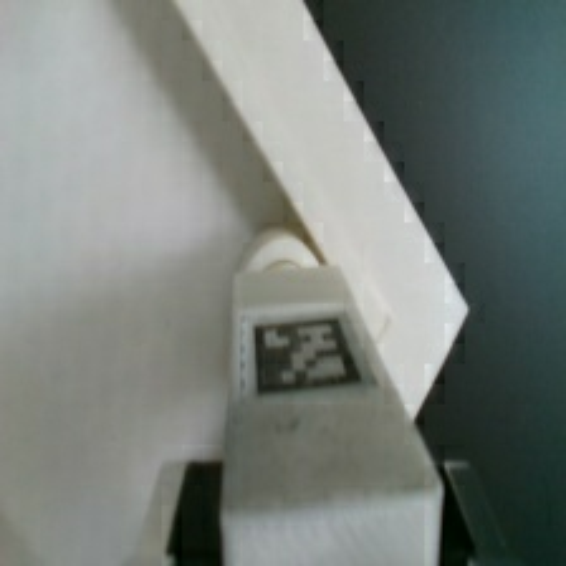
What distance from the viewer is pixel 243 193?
0.148 metres

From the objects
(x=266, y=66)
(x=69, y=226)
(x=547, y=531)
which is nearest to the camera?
(x=266, y=66)

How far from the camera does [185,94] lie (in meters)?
0.143

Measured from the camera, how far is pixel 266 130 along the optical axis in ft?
0.401

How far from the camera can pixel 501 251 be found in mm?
165

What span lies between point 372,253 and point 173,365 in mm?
78

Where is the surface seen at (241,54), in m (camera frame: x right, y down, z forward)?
(-0.014, -0.038, 0.119)

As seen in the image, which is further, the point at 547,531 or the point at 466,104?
the point at 547,531

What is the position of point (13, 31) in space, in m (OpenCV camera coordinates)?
(-0.093, -0.047, 0.135)

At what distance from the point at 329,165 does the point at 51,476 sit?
0.122 metres

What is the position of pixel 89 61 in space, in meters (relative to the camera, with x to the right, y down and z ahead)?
(-0.068, -0.042, 0.138)

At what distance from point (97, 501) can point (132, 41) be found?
0.319 feet

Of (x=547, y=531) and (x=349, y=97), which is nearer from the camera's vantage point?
(x=349, y=97)

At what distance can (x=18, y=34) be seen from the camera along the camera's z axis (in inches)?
5.31

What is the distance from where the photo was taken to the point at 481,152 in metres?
0.160

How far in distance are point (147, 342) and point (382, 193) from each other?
9.0 centimetres

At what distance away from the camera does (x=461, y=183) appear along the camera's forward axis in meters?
0.160

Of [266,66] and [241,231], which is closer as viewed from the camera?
[266,66]

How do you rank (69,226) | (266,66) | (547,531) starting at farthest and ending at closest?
(547,531) → (69,226) → (266,66)

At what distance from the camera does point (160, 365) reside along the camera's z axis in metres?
0.151

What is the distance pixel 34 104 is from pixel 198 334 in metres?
0.072

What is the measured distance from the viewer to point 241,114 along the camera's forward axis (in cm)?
12.1
